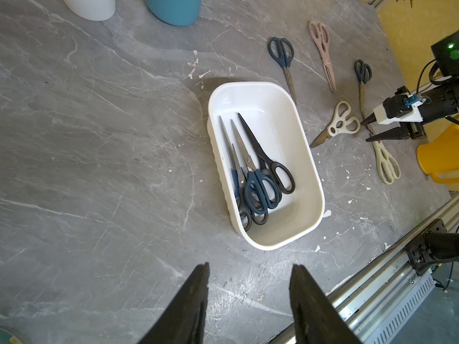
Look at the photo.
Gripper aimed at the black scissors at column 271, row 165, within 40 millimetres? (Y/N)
N.
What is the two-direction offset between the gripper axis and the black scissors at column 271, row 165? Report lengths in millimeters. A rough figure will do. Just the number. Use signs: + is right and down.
(46, 74)
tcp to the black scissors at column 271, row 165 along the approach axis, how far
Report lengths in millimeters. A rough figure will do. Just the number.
261
